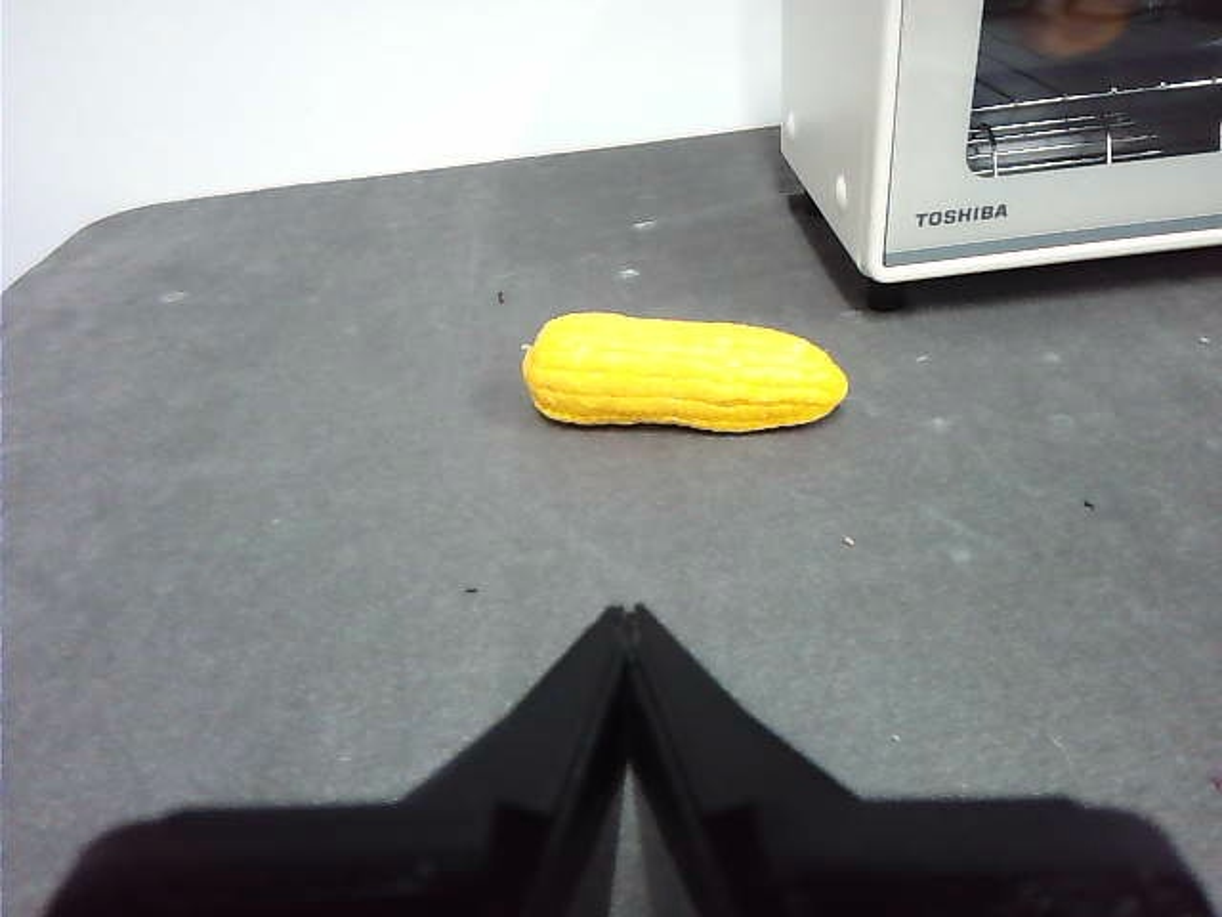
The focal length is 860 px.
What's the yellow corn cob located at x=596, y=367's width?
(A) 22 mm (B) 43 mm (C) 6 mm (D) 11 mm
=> B
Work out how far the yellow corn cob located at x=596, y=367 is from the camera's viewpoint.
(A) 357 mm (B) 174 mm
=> A
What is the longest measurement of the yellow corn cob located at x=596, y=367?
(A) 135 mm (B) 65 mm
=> A
